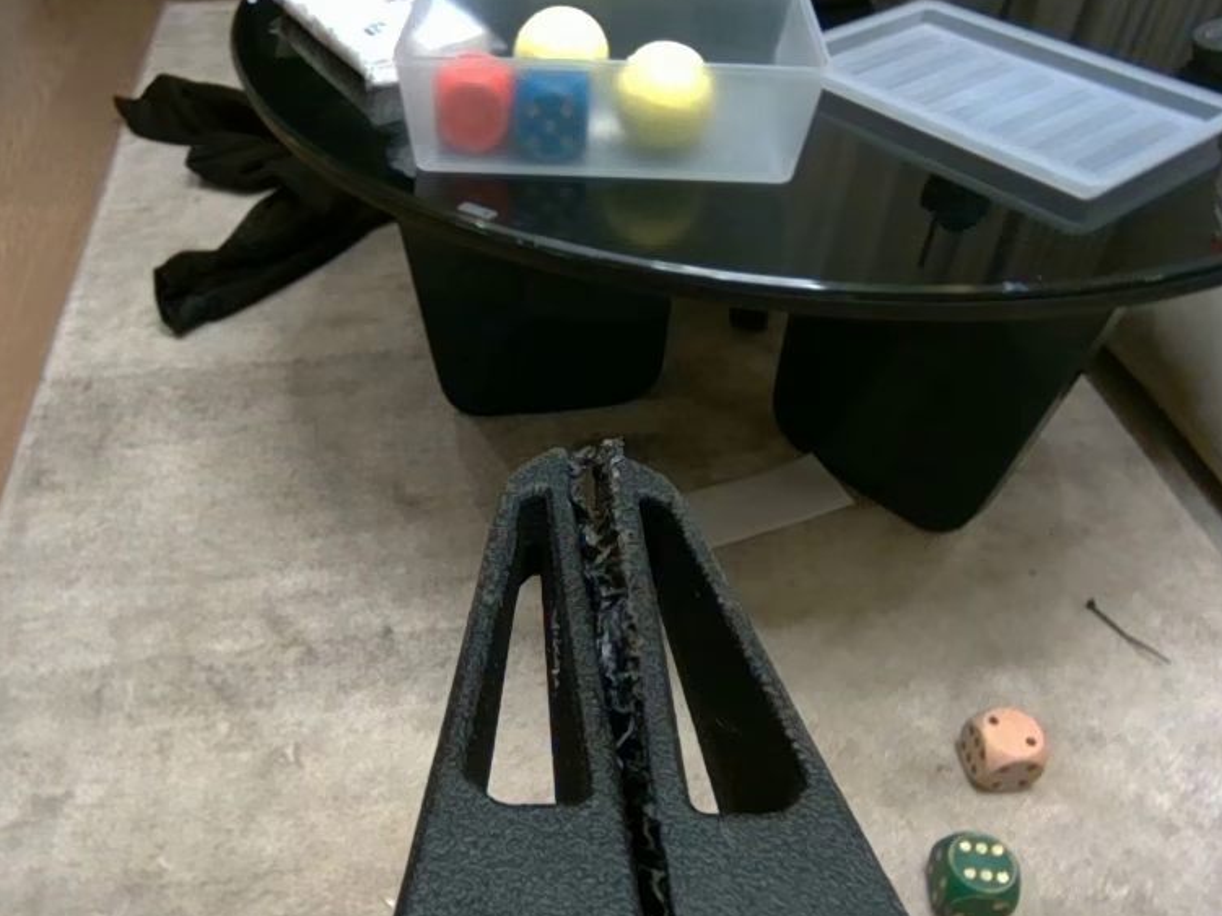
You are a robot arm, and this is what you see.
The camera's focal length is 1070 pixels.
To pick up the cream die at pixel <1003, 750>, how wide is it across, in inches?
2.5
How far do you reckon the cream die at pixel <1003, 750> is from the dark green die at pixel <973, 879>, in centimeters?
12.1
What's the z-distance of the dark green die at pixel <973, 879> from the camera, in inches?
28.1
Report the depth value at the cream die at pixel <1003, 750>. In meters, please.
0.793
